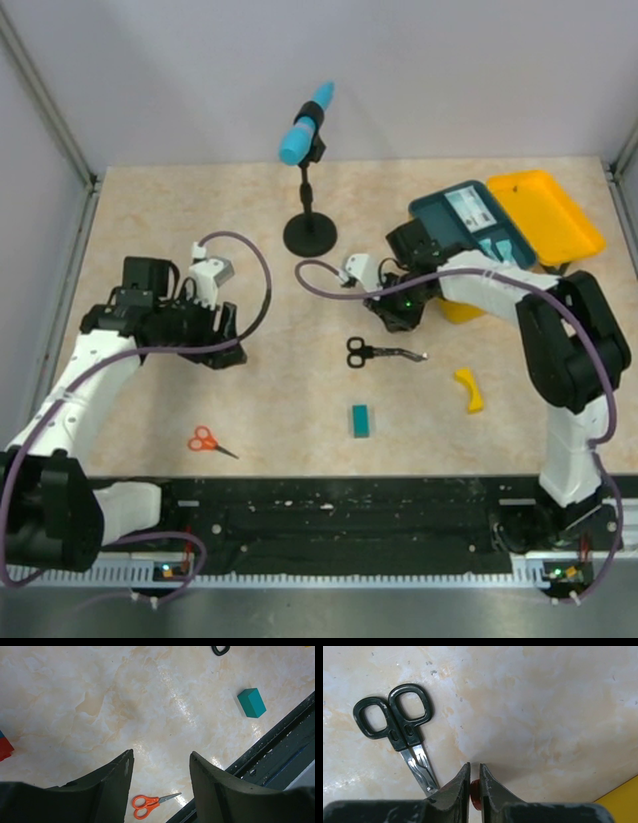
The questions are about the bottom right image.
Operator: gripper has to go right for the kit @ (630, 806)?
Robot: yes
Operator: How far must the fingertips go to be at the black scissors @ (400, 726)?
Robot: 0.07 m away.
